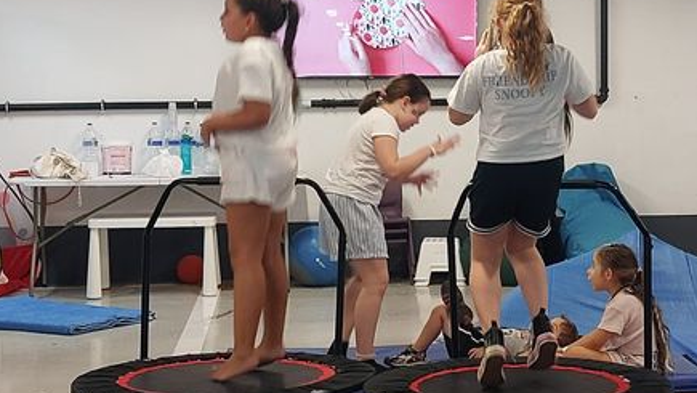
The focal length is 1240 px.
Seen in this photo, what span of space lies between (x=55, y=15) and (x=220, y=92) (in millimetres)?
5479

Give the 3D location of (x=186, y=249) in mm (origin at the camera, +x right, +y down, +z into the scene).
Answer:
(-1225, 402, 9552)

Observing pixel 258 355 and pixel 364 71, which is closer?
pixel 258 355

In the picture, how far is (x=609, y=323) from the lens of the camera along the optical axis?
4.99 m

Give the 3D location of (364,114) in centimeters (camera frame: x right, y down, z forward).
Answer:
(7, -36, 542)

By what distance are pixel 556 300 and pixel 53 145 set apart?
168 inches

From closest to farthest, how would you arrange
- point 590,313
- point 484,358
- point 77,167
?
point 484,358
point 590,313
point 77,167

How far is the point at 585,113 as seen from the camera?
4.84m

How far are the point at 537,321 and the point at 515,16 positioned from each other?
45.3 inches

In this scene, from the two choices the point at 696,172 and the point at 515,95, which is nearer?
the point at 515,95

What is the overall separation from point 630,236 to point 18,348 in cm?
372

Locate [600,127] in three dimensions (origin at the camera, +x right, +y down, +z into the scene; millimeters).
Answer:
(1974, -542, 9648)

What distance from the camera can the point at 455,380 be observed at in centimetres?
434

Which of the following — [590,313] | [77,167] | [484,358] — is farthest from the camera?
[77,167]

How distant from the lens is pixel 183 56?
9.48 m

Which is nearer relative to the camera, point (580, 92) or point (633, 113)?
point (580, 92)

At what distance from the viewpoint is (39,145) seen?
9.47 metres

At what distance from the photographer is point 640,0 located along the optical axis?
9.60 meters

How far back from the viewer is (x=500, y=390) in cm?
415

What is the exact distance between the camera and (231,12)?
14.3 feet

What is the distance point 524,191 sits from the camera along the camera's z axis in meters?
4.74

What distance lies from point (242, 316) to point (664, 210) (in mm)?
6005

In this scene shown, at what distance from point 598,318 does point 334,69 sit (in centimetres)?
343
